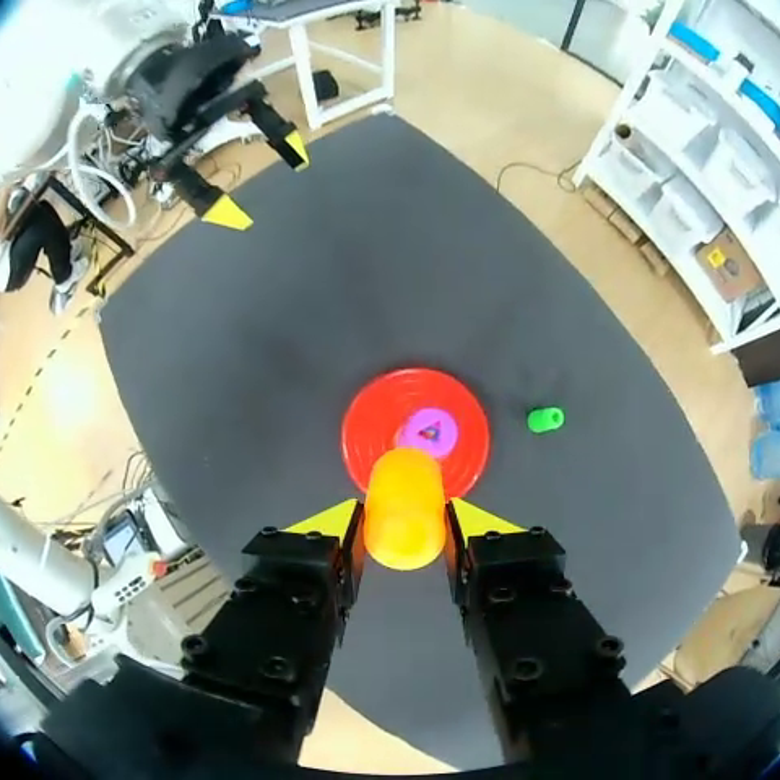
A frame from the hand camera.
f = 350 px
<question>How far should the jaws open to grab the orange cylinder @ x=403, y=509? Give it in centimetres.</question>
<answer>2.6 cm.</answer>
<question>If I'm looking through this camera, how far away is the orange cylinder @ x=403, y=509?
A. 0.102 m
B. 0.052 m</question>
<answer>A</answer>
